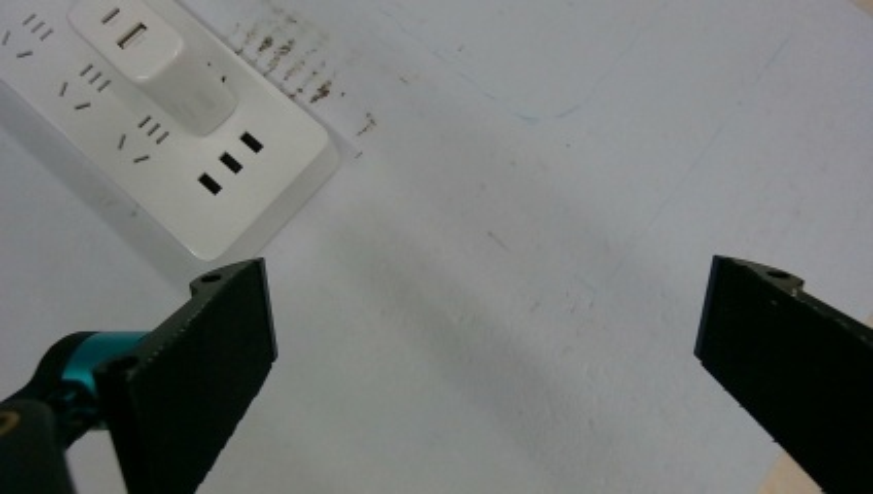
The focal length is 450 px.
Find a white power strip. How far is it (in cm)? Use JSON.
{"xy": [211, 149], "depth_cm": 21.6}
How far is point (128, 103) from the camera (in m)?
0.219
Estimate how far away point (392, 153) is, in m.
0.248
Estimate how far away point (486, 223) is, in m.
0.242
